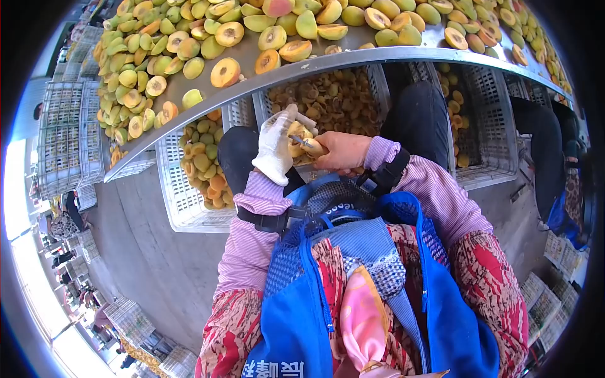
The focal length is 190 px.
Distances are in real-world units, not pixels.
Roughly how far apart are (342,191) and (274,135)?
0.535ft

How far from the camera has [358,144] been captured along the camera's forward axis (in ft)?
0.87

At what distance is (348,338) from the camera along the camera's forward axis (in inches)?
4.73

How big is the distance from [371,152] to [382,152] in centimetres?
1.6

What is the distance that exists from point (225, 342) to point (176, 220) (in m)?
0.66

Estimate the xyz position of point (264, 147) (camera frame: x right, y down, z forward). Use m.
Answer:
(-0.057, -0.077, 0.296)

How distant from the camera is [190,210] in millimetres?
751

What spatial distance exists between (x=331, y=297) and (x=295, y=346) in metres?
0.06

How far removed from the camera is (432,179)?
0.23m

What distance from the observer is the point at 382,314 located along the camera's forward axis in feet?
0.46

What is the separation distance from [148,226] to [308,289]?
4.700 ft

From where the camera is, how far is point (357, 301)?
0.15 meters

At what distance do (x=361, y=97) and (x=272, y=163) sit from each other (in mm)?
395

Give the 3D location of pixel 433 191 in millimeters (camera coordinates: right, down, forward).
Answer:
(185, -5, 223)

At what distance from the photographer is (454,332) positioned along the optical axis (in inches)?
3.51

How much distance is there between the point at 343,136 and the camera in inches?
10.91

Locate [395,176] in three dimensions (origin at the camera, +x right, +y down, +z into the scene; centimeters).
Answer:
(13.6, -2.7, 25.4)

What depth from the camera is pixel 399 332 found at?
0.410 feet
